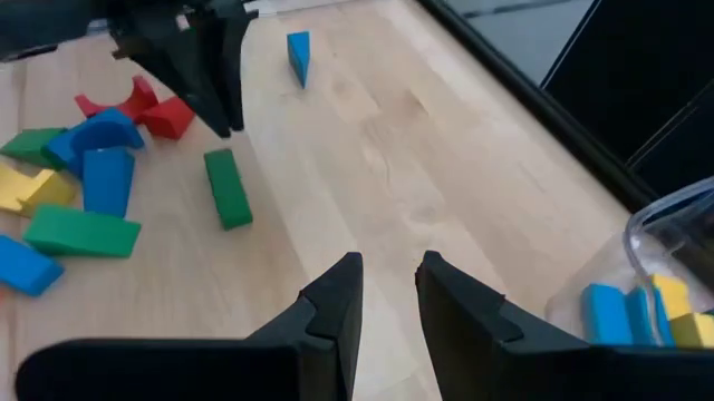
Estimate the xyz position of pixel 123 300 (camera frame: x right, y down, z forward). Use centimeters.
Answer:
(-16.5, 6.9, 25.0)

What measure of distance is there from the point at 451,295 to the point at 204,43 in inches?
8.80

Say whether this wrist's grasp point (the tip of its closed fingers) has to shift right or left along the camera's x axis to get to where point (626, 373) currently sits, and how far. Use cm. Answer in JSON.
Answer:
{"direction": "right", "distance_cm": 1.6}

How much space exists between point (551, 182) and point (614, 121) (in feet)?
4.089

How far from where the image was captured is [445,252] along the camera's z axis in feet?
0.969

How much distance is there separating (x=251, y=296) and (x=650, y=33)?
1465 millimetres

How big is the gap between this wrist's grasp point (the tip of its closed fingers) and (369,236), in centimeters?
18.8

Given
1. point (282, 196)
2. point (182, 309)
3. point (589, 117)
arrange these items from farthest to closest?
1. point (589, 117)
2. point (282, 196)
3. point (182, 309)

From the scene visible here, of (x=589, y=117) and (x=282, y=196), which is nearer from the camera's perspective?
(x=282, y=196)

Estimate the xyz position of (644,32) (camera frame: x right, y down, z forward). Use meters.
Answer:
(0.919, -0.546, 1.157)

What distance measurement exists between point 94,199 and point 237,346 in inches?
12.57

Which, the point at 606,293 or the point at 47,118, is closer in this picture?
the point at 606,293

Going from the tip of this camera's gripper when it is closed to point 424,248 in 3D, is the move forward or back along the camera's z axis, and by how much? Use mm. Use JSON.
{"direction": "forward", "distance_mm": 186}

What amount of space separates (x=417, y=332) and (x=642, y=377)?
0.765 ft

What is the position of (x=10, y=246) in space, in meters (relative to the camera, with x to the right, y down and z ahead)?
(-0.243, 0.031, 0.250)

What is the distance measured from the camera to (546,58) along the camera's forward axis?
6.593 feet

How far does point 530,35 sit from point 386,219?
2.319m

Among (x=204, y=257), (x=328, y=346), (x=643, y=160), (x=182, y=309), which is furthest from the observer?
(x=643, y=160)

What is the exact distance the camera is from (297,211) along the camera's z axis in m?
0.305

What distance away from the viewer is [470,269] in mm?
288

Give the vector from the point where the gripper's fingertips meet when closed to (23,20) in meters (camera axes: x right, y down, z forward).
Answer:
(-0.148, -0.093, 0.039)

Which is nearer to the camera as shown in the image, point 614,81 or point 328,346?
point 328,346

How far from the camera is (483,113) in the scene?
1.313ft

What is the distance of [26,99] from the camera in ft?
1.155

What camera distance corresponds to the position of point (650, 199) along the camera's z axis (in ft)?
1.068

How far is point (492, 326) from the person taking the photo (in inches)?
2.47

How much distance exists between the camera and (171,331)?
242 millimetres
